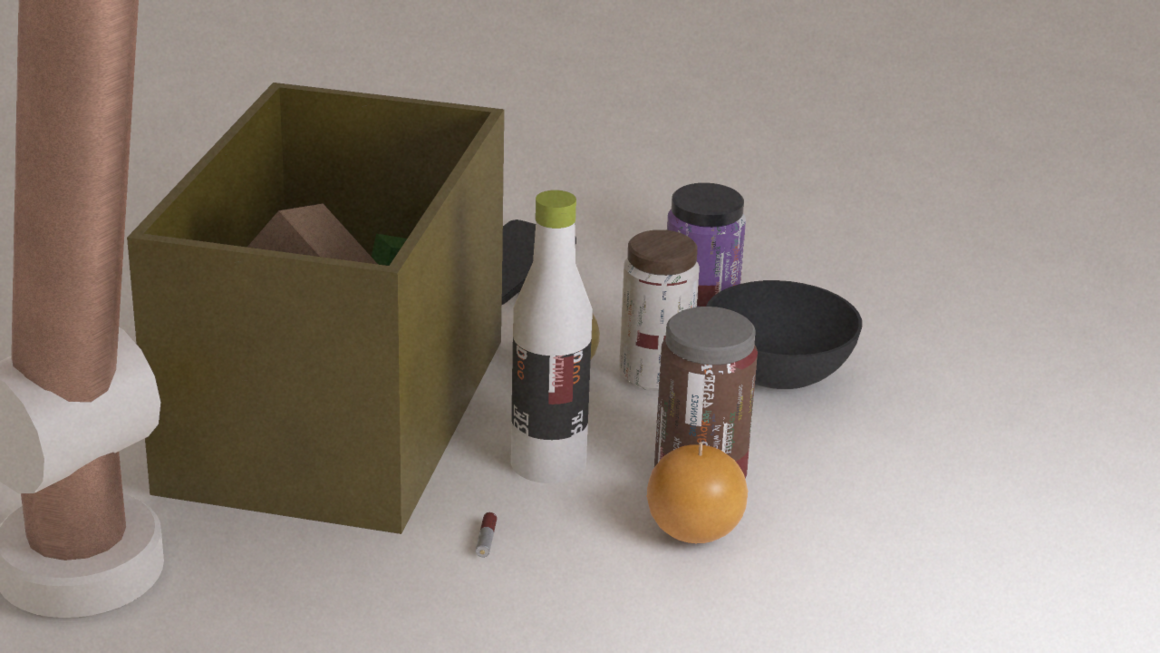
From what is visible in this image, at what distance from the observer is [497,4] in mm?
2479

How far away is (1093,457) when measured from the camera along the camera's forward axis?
1.61 meters

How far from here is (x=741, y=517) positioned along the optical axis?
58.21 inches

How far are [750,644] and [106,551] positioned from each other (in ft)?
1.49

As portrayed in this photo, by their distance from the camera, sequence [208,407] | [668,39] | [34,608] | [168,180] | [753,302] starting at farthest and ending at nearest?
[668,39]
[168,180]
[753,302]
[208,407]
[34,608]

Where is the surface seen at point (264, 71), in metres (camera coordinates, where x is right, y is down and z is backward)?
(-0.360, -0.290, -2.267)

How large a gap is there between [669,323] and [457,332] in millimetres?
179

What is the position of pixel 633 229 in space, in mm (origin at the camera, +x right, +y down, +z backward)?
(53, -94, -1943)

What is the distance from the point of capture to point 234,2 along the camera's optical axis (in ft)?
8.06

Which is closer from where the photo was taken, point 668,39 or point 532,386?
point 532,386

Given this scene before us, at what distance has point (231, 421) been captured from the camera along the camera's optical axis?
1.47 metres

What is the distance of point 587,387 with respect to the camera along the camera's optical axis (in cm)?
153.3

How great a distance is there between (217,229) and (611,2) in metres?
1.05

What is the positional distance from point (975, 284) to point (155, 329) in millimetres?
799

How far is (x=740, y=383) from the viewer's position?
1494 mm

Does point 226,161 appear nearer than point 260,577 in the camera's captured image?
No

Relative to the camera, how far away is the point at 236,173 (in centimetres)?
158.9

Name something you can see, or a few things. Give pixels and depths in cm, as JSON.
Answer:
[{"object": "battery", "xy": [486, 534], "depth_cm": 147.1}]
